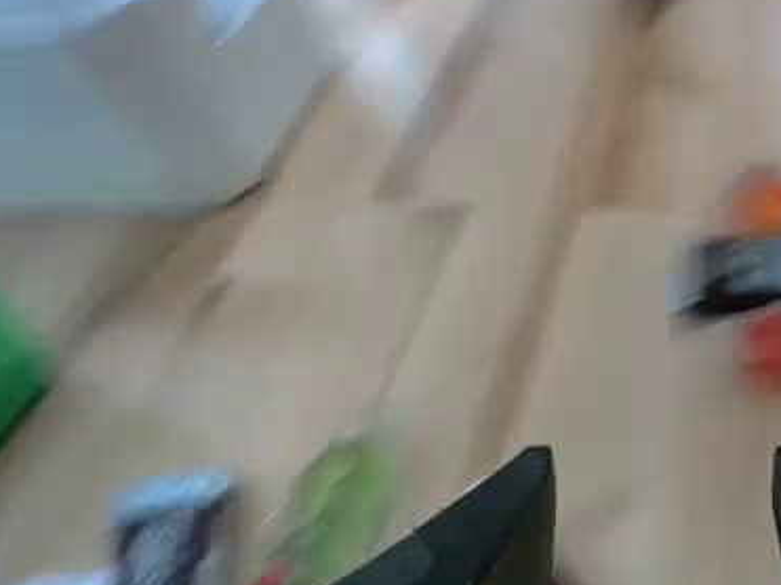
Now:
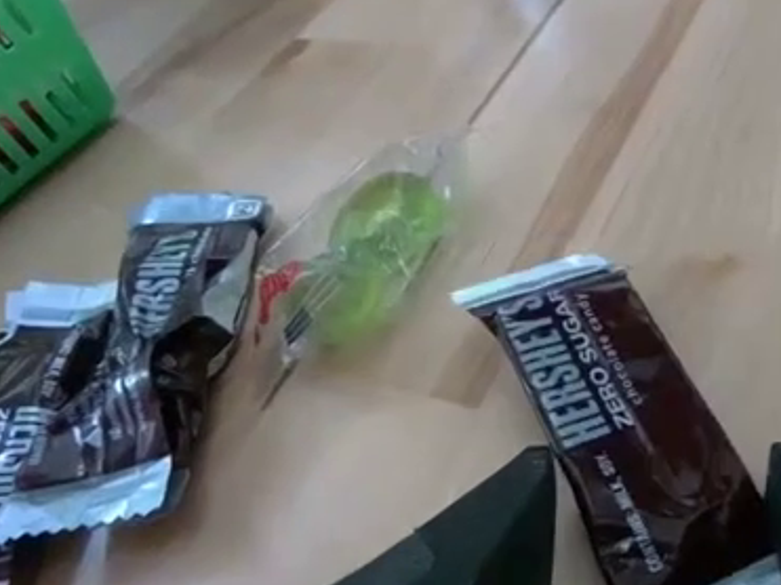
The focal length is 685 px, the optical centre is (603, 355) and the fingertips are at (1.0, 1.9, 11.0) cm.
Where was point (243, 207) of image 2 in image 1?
[212, 489]
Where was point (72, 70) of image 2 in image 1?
[2, 364]
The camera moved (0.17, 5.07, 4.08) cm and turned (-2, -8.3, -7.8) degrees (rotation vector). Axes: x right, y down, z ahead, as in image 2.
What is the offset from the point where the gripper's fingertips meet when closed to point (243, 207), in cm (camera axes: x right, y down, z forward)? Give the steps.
Match in image 1: (212, 489)
Lens distortion: small
Corrected for the turn = (212, 489) rotated by (2, 8.3, 7.8) degrees = (324, 412)
Disparity in y = 412 - 207 = 205 px
Pixels from centre = 412 - 355 = 57 px
Depth = (focal length * move down - pixels from centre * move ahead) / disparity = (685 * 5.07 - 57 * 4.08) / 205 = (3472.95 - 232.56) / 205 = 3240.39 / 205 = 15.8 cm
Right of the camera = (x - centre x) * depth / focal length = (243 - 603) * 15.8 / 685 = -8.3 cm
Down from the camera = (y - centre y) * depth / focal length = (207 - 355) * 15.8 / 685 = -3.4 cm
From the fingertips = (right, down, depth) - fingertips = (-8.3, -3.4, 15.8) - (1.0, 1.9, 11.0) = (-9.3, -5.3, 4.8) cm
If I closed now, would that point be between the fingertips? no
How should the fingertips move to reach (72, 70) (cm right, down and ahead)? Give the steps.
Match in image 1: (2, 364)
Lens distortion: small
Corrected for the turn = (2, 364) rotated by (2, 8.3, 7.8) degrees = (163, 273)
Disparity in y = 273 - 70 = 203 px
Pixels from centre = 273 - 355 = -82 px
Depth = (focal length * move down - pixels from centre * move ahead) / disparity = (685 * 5.07 - (-82) * 4.08) / 203 = (3472.95 - (-334.56)) / 203 = 3807.51 / 203 = 18.8 cm
Right of the camera: about -14.8 cm
Down from the camera: about -7.9 cm
From the fingertips = (right, down, depth) - fingertips = (-14.8, -7.9, 18.8) - (1.0, 1.9, 11.0) = (-15.8, -9.8, 7.8) cm
If I closed now, would that point be between the fingertips? no
